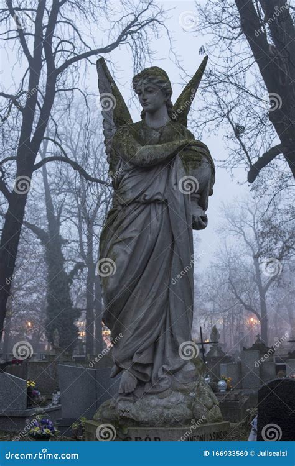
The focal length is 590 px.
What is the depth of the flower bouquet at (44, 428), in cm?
644.1
